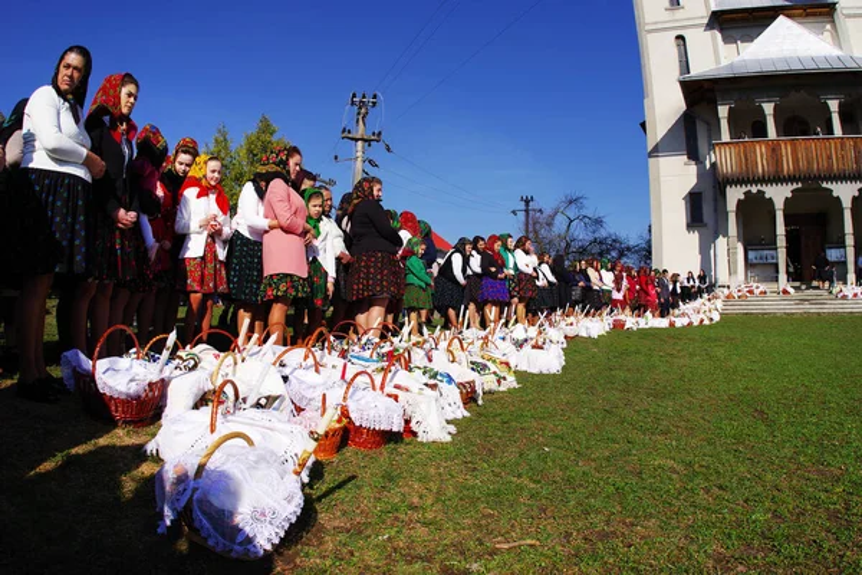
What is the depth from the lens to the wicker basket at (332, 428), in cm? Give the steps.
Edges: (326, 395), (317, 460)
Physical size across the view ≈ 35.3 cm
Size in pixels = √((326 - 317)² + (460 - 395)²) = 66 px
Focal length ≈ 620 px
Depth = focal length · physical size / size in pixels = 620 · 35.3 / 66 = 331.6 cm
